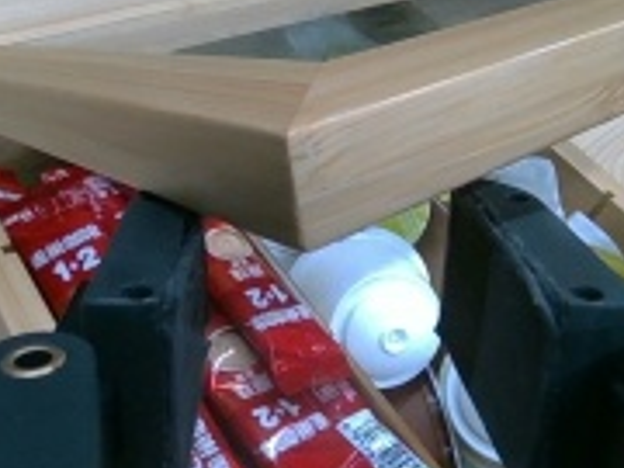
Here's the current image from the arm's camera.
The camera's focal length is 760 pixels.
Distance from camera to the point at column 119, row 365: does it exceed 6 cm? yes
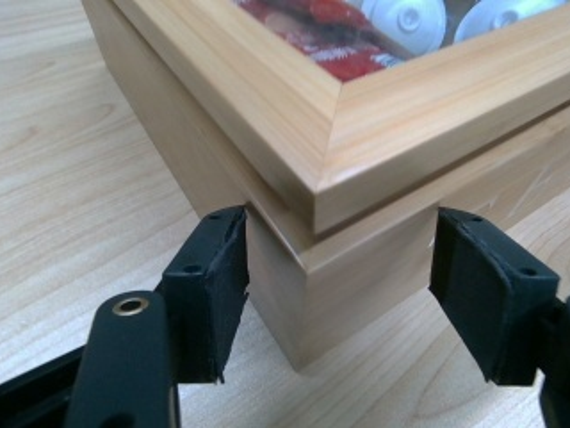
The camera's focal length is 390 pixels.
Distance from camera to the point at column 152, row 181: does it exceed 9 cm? yes
